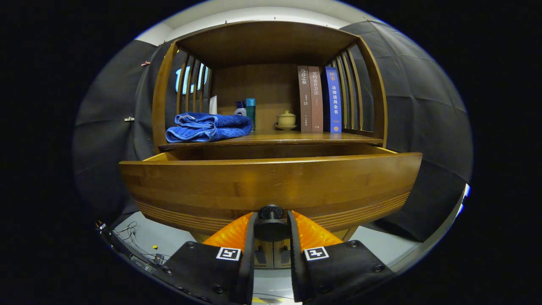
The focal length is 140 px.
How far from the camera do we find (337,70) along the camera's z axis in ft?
1.305

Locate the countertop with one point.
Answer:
(305, 137)

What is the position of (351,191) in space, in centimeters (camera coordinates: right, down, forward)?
(9.1, 4.5, 14.2)

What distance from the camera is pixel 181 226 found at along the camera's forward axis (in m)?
0.141

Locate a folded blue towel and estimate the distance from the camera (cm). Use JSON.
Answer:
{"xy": [208, 126], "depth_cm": 25.4}

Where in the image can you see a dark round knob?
(271,212)

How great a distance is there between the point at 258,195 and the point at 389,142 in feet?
2.901

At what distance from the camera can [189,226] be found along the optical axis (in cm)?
14.2

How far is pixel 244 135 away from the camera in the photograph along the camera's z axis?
0.344m

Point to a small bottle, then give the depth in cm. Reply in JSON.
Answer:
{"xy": [240, 109], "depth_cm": 49.7}

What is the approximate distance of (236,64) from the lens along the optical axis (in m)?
0.473

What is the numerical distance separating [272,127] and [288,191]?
18.85 inches

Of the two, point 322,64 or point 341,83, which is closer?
point 341,83

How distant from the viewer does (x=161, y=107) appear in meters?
0.229

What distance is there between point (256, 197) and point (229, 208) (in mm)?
37

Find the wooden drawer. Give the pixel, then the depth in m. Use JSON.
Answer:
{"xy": [271, 186], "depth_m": 0.135}

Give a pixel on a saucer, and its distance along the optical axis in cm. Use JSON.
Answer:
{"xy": [286, 127], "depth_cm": 48.2}

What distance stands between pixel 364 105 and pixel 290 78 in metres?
0.602

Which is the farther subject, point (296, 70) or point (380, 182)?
point (296, 70)

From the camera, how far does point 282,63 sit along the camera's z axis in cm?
49.1

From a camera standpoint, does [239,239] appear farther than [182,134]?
No

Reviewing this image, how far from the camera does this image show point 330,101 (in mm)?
376

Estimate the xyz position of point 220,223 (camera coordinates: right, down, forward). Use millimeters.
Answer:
(-65, 92, 143)
